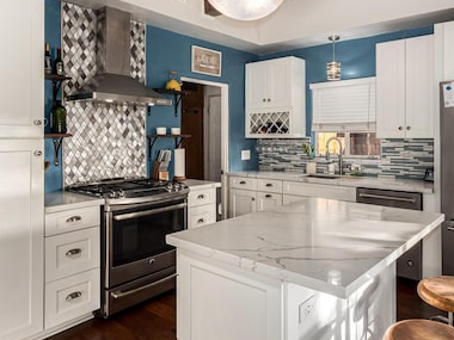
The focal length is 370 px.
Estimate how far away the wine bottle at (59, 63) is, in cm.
306.1
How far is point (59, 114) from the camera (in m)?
3.088
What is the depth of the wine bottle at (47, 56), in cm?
301.8
